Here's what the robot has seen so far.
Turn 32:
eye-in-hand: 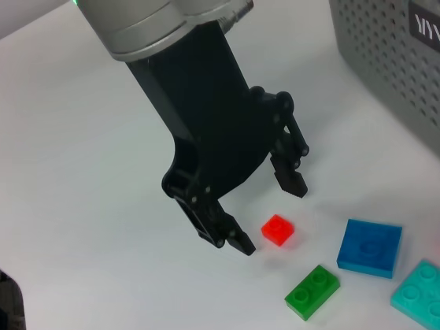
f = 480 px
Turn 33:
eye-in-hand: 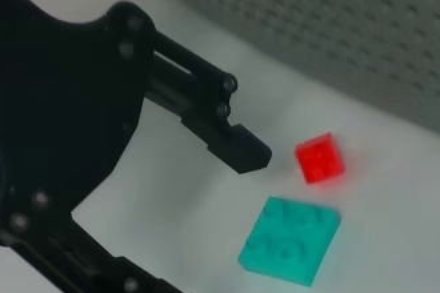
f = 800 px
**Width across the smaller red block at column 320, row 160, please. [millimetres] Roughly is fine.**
17mm

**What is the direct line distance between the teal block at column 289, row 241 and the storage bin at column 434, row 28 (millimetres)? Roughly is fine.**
Roughly 101mm in a straight line.

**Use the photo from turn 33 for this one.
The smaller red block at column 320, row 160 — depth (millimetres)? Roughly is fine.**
That's 328mm.

